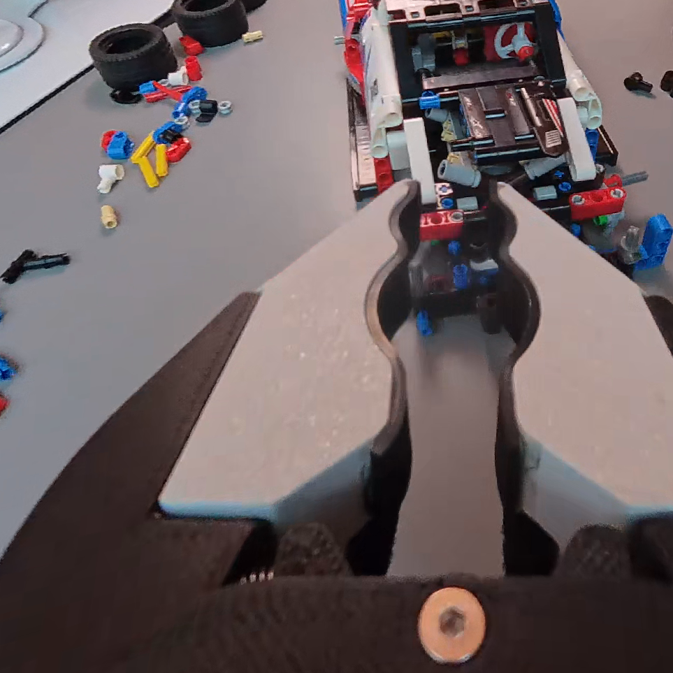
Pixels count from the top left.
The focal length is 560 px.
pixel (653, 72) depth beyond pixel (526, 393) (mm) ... 197
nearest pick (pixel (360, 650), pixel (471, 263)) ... pixel (360, 650)
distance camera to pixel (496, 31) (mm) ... 231
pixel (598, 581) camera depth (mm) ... 54
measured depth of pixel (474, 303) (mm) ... 209
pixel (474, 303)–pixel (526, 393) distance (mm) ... 137
